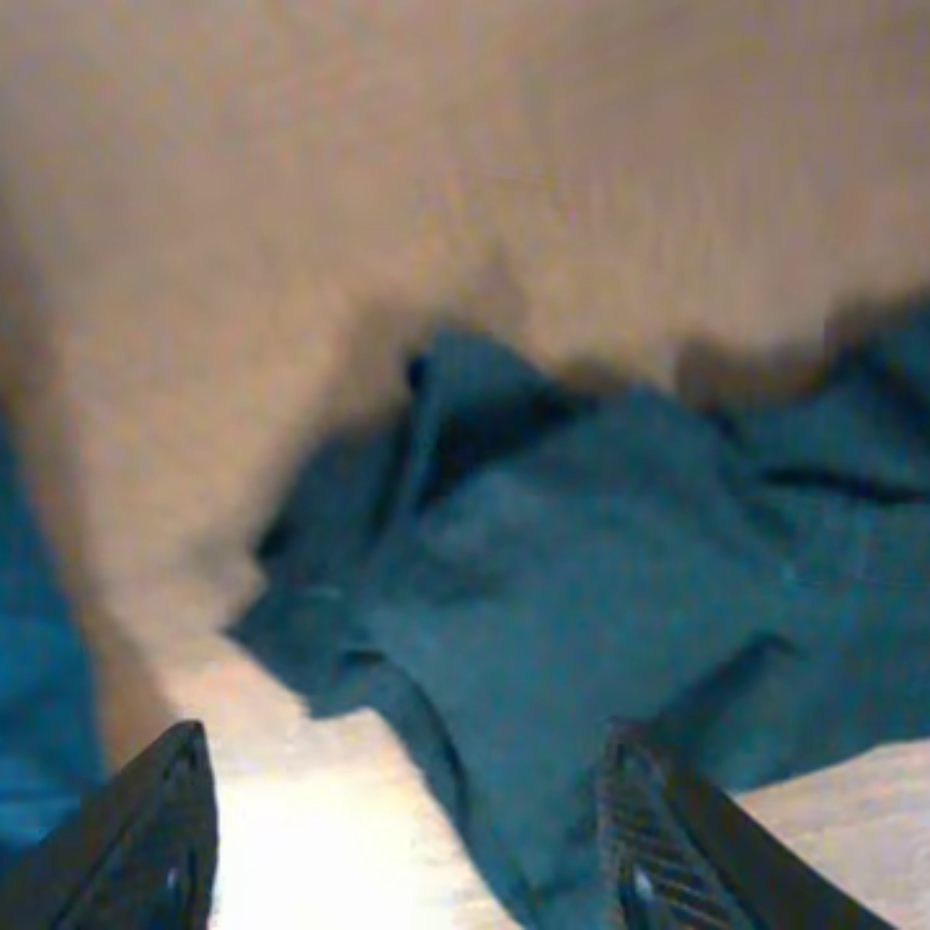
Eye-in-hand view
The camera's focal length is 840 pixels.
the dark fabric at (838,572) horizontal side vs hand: Right.
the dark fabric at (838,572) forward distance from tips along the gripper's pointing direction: 6.1 inches.
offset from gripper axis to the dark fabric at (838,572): Right by 5.4 inches; down by 3.0 inches.
